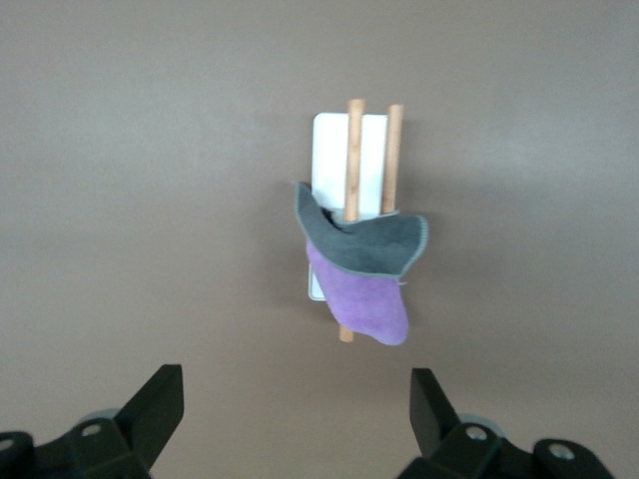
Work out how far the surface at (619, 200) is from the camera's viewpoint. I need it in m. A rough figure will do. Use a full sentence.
The surface at (619, 200) has a depth from the camera of 0.51 metres.
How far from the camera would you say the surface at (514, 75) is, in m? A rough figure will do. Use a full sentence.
The photo places the surface at (514, 75) at a depth of 0.47 metres.
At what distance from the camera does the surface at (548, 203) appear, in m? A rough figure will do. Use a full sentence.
The distance between the lens and the surface at (548, 203) is 0.51 metres.
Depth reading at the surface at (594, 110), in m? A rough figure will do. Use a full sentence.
From where the picture was taken, the surface at (594, 110) is about 0.49 metres away.
